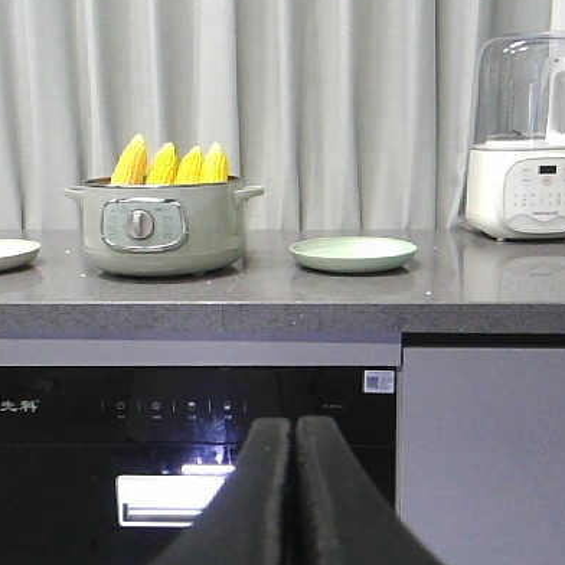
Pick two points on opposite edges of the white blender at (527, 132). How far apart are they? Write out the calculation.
Real span ≈ 36.0 cm
Edges: (526, 238), (529, 34)
Span in pixels = √((529 − 526)² + (238 − 34)²) = 204 px
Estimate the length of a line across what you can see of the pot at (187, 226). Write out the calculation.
Real span ≈ 22.9 cm
Edges: (82, 226), (244, 226)
Span in pixels = 244 − 82 = 162 px
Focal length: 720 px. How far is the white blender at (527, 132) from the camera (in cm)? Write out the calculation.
Distance = focal length × real span / span in pixels = 720 × 36.0 / 204 = 127.1 cm
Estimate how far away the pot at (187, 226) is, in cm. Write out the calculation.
Distance = focal length × real span / span in pixels = 720 × 22.9 / 162 = 101.8 cm
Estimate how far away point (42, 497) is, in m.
0.972
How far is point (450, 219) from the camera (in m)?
1.486
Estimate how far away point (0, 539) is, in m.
0.989
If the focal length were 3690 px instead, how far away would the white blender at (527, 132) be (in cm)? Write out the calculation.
Distance = focal length × real span / span in pixels = 3690 × 36.0 / 204 = 651.2 cm
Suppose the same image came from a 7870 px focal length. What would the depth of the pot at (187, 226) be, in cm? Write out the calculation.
Distance = focal length × real span / span in pixels = 7870 × 22.9 / 162 = 1112.5 cm
